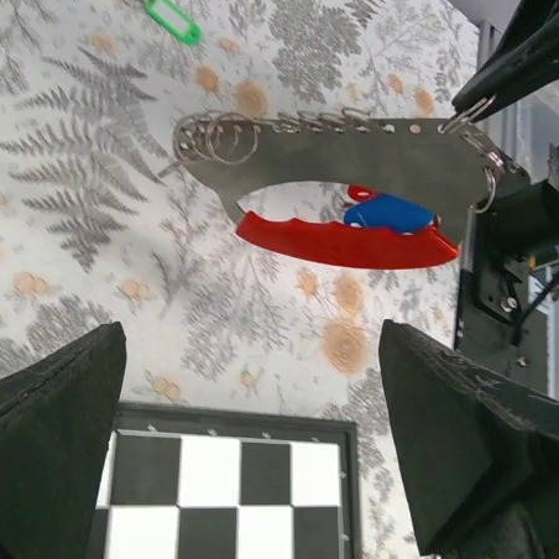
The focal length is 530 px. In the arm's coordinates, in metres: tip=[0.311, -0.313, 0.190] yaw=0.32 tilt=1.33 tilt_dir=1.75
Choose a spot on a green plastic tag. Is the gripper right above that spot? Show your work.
Green plastic tag: pixel (168, 15)
Spot straight below the gripper: (97, 416)
Error right in the image ≈ 0.013 m
Error up in the image ≈ 0.300 m
Image right, in the arm's axes = (cos(yaw), sin(yaw)) = (cos(0.32), sin(0.32)) = (0.949, 0.315)
Image up, in the arm's axes = (-sin(yaw), cos(yaw)) = (-0.315, 0.949)
Move = error right × image right + error up × image up = 0.013 × (0.949, 0.315) + 0.300 × (-0.315, 0.949) = (-0.082, 0.289) m
New position = tip + move = (0.311, -0.313) + (-0.082, 0.289) = (0.229, -0.024) m
Distance to move = √((-0.082)² + 0.289²) = 0.300 m
Lined up (within 0.02 m)? 0.300 ≥ 0.02, so no
